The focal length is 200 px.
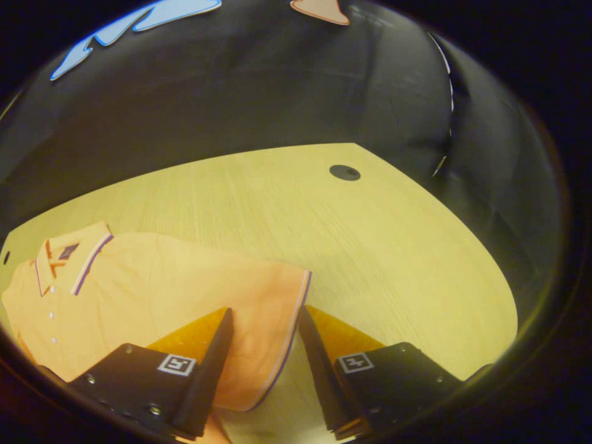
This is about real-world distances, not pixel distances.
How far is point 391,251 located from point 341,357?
148 mm

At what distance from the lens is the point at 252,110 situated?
29.6 cm

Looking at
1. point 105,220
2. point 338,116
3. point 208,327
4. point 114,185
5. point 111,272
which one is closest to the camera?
point 208,327

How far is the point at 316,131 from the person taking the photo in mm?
390

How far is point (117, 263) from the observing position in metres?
0.136

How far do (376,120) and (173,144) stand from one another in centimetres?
44.1

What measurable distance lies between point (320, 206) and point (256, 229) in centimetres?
8.5

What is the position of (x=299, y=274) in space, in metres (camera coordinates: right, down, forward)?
(0.004, 0.049, 0.161)

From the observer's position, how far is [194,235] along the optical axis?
18.3 cm

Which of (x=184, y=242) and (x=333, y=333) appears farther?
(x=184, y=242)

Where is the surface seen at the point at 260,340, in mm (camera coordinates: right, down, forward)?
(-22, 96, 115)

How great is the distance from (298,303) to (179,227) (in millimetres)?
152

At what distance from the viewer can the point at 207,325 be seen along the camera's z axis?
3.92 inches

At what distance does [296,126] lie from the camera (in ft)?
1.183

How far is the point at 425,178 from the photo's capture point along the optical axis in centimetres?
45.5

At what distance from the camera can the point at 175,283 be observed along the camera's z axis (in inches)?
5.44

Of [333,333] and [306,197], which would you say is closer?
[333,333]
